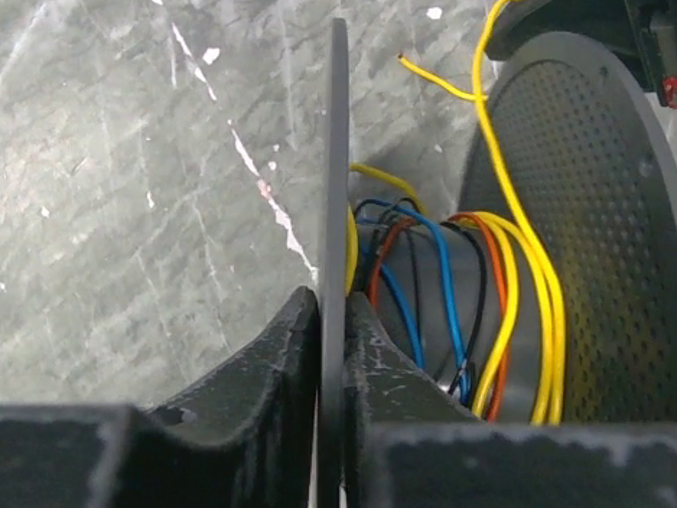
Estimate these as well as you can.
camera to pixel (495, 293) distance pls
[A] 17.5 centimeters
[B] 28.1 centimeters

A

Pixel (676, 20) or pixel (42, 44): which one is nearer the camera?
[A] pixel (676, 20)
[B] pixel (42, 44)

A

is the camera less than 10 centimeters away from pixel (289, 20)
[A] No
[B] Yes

A

